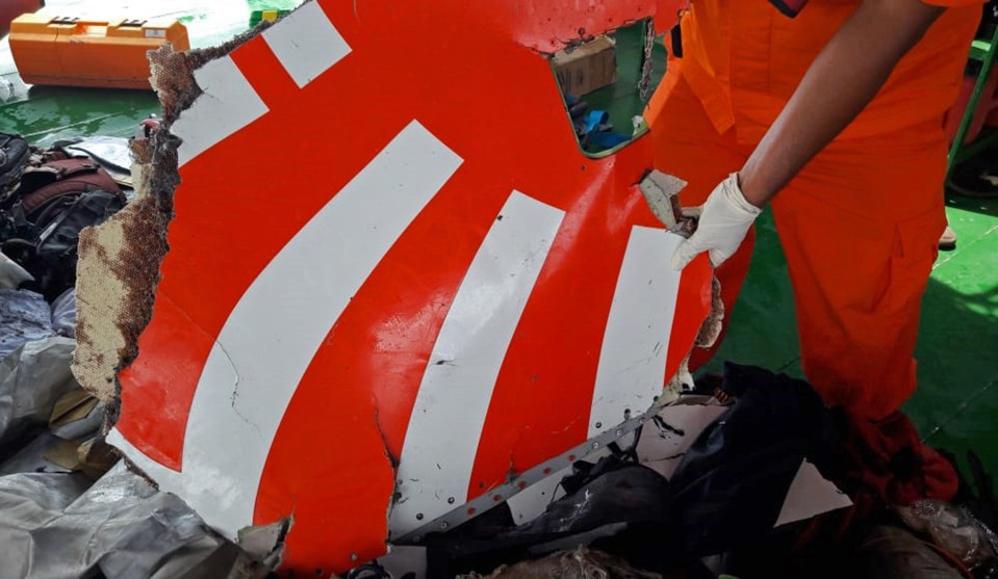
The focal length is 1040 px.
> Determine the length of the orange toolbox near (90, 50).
I make the orange toolbox near (90, 50) about 0.55 m.
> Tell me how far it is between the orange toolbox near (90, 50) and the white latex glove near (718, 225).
Around 2.53 m.
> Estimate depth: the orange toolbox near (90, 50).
About 3.15 m from the camera.
